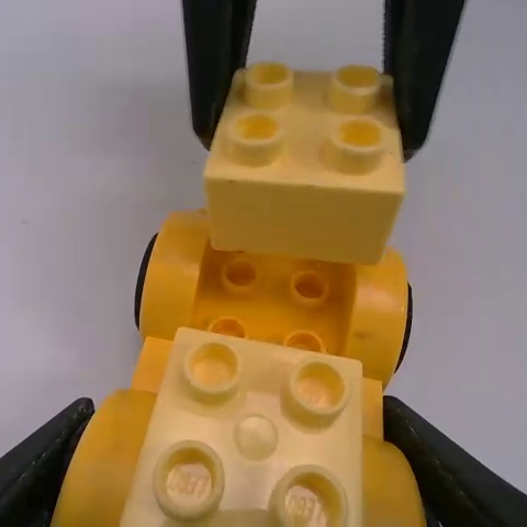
<question>Does a 0.01 m opening suffice to grasp the held yellow block located at (x=301, y=215) across its width? Return a boolean.</question>
<answer>false</answer>
<question>How much distance lies between the seated yellow block located at (x=254, y=432) and the black wheels located at (x=407, y=334), point to point? Give it in m.</question>
<answer>~0.050 m</answer>
<question>How far does the camera sit from the seated yellow block located at (x=254, y=432)? Give it in m.</question>
<answer>~0.063 m</answer>
